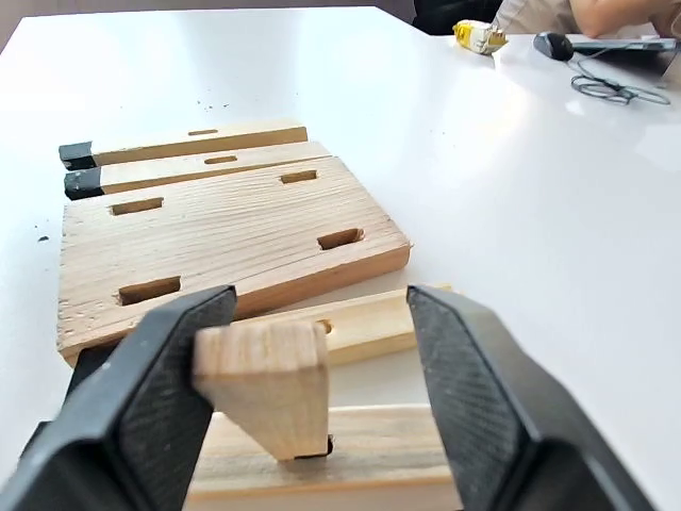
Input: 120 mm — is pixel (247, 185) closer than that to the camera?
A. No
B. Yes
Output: A
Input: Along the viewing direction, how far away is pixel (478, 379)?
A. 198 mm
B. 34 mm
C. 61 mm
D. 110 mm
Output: C
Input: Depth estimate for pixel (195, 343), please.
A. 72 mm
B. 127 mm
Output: A
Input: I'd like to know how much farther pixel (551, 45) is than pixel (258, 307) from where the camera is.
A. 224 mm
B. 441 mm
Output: B
